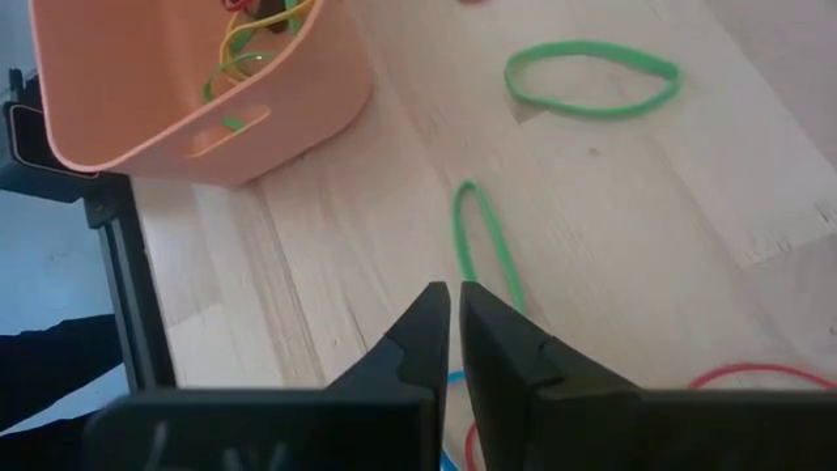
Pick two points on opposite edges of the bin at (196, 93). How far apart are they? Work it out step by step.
Actual size ≈ 14.8 cm
Edge pixels: (42, 92), (370, 92)
Size in pixels = 370 - 42 = 328 px
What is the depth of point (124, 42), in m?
0.25
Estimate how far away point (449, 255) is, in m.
0.20
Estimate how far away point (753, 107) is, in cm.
17.3
